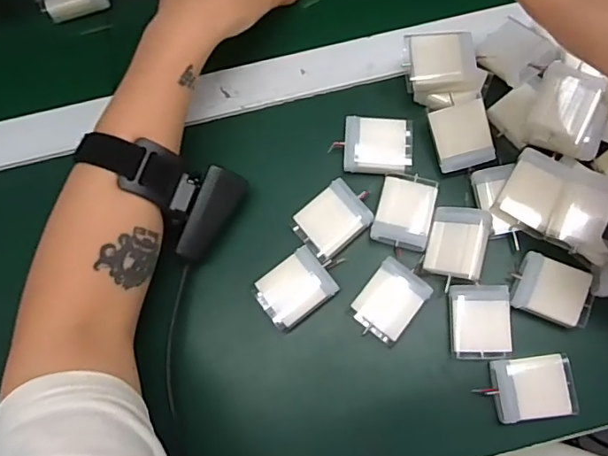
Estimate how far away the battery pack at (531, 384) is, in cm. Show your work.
Edge pixels: (472, 391), (571, 376)
Physical size ≈ 6.9 cm
Apparent size = √((571 − 472)² + (391 − 376)²) = 100 px
Focal length ≈ 510 px
Depth = focal length × physical size ÷ apparent size = 510 × 6.9 ÷ 100 = 35.2 cm
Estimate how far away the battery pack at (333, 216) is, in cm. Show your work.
Edge pixels: (304, 243), (358, 196)
Physical size ≈ 5.3 cm
Apparent size = √((358 − 304)² + (243 − 196)²) = 72 px
Depth = focal length × physical size ÷ apparent size = 510 × 5.3 ÷ 72 = 37.5 cm
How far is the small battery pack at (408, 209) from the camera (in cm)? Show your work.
Edge pixels: (415, 177), (397, 246)
Physical size ≈ 5.3 cm
Apparent size = √((415 − 397)² + (246 − 177)²) = 71 px
Depth = focal length × physical size ÷ apparent size = 510 × 5.3 ÷ 71 = 38.1 cm
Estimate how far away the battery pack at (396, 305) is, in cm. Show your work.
Edge pixels: (410, 270), (364, 331)
Physical size ≈ 5.5 cm
Apparent size = √((410 − 364)² + (331 − 270)²) = 76 px
Depth = focal length × physical size ÷ apparent size = 510 × 5.5 ÷ 76 = 36.9 cm
